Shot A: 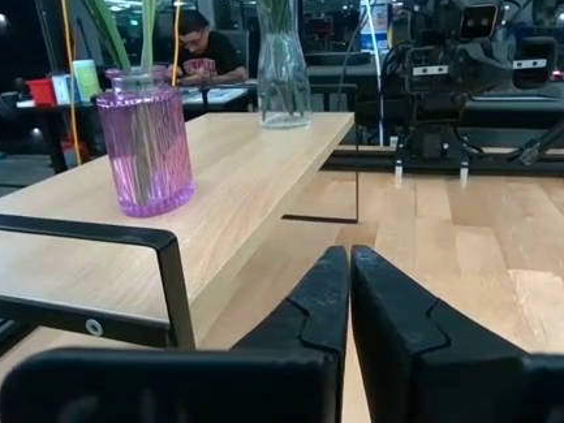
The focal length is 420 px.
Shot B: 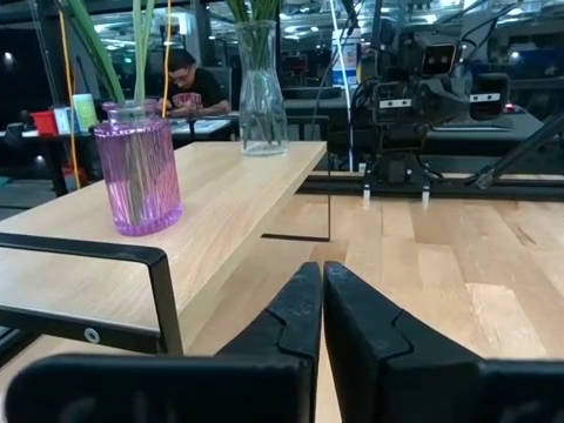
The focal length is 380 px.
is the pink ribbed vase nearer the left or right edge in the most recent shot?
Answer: left
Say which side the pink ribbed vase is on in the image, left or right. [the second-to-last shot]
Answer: left
